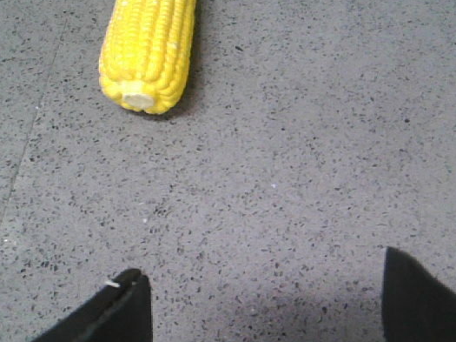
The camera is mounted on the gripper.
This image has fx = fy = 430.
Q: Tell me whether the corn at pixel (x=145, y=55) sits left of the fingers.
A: yes
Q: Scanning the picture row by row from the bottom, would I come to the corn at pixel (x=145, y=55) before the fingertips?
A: no
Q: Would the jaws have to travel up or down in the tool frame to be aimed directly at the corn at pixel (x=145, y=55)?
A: up
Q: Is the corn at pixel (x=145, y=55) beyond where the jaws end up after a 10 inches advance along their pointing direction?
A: no
